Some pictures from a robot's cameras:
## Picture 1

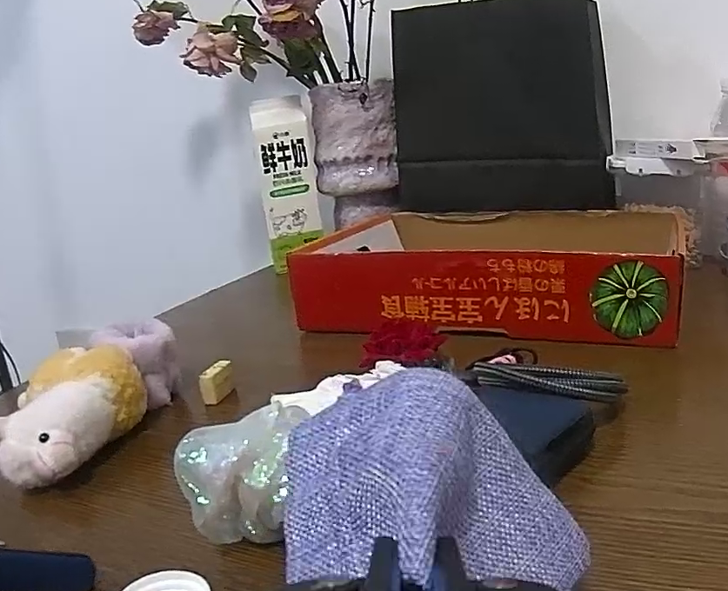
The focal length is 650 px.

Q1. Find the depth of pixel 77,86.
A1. Its depth is about 1.218 m.

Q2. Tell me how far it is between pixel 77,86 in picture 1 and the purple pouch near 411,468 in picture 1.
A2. ~1.322 m

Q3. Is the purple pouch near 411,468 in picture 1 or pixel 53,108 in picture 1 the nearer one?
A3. The purple pouch near 411,468 in picture 1.

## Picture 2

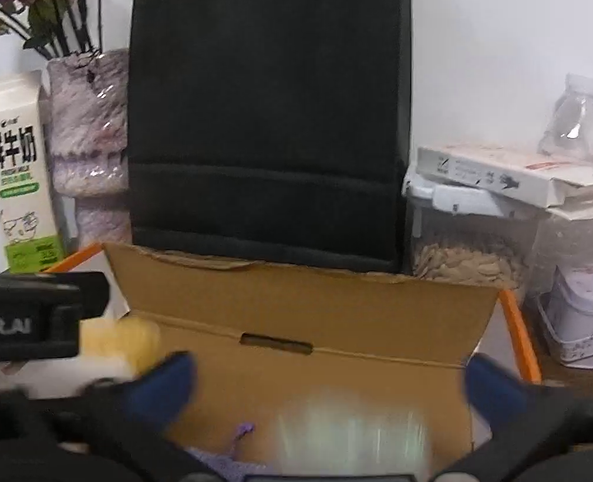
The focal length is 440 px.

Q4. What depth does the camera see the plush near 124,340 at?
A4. Close to 0.251 m.

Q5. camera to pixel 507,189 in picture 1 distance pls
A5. Maybe 0.750 m.

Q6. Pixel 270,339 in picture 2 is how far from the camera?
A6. Close to 0.340 m.

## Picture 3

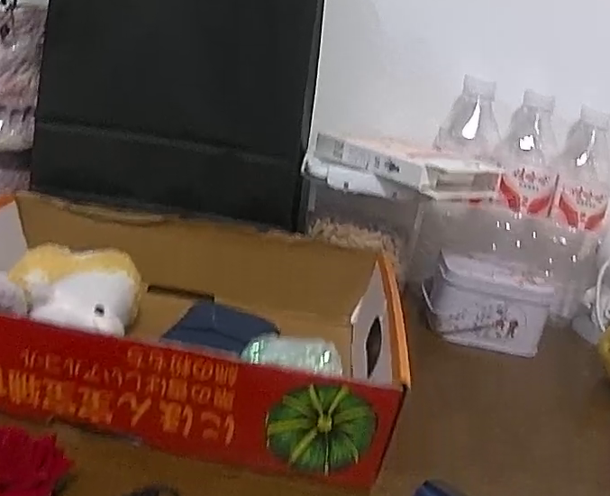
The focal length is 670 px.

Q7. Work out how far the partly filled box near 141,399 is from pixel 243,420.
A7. Approximately 0.058 m.

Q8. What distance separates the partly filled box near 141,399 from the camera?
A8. 0.351 m.

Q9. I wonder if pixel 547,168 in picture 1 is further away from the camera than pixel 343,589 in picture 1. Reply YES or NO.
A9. YES.

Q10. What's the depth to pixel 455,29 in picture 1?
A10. That's 0.733 m.

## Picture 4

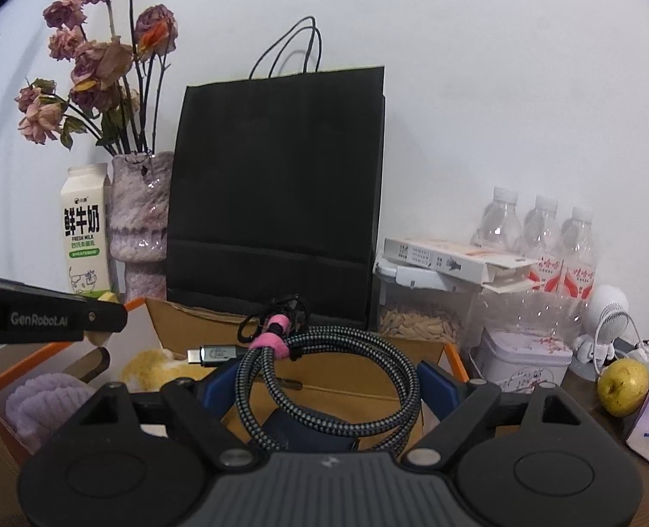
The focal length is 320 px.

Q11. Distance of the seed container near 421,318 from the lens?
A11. Close to 0.330 m.

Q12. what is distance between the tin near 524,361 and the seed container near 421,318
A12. 0.125 m or so.

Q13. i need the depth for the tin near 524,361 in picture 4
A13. I'd say 0.273 m.

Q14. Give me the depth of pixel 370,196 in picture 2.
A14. The depth is 0.326 m.

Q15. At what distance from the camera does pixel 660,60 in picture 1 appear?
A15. Roughly 0.720 m from the viewpoint.

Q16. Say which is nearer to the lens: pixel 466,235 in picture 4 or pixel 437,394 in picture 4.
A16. Pixel 437,394 in picture 4, it seems.

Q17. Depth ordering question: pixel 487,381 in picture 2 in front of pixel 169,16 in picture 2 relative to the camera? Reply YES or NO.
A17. YES.

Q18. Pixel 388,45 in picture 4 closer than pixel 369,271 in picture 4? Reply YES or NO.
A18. NO.

